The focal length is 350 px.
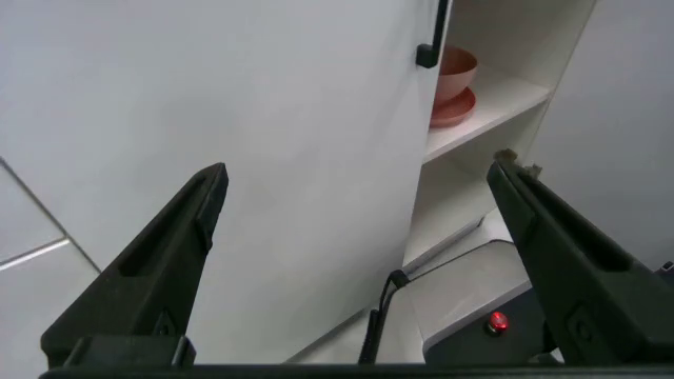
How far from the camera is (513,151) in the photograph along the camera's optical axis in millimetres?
768

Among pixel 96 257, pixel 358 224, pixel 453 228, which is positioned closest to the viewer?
pixel 96 257

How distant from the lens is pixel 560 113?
66.2 cm

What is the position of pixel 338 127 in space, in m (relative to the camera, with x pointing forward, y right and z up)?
(0.323, 0.000, 0.063)

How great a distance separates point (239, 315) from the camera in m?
0.397

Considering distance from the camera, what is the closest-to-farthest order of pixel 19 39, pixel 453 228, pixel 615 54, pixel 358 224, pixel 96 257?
pixel 19 39
pixel 96 257
pixel 358 224
pixel 615 54
pixel 453 228

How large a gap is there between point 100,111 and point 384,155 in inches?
10.73

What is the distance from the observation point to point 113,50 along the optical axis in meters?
0.187

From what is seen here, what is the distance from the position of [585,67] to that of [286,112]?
0.590 meters

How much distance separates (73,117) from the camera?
0.637ft

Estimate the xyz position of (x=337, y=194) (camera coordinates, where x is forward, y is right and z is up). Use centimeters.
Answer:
(37.9, -0.1, 0.1)

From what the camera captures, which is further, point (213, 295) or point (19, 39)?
point (213, 295)

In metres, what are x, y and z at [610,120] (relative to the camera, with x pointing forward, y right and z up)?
(0.610, 0.481, 0.134)

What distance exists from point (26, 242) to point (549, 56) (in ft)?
2.535

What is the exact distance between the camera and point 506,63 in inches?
27.68

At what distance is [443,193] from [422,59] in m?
0.543

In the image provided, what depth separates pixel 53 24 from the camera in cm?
16.7

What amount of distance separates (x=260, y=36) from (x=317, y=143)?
0.363 feet

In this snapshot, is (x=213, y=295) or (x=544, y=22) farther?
(x=544, y=22)

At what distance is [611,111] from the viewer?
60.3 centimetres

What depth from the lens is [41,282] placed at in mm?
237

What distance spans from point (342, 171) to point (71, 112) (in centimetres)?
23.2

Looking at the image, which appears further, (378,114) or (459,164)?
(459,164)
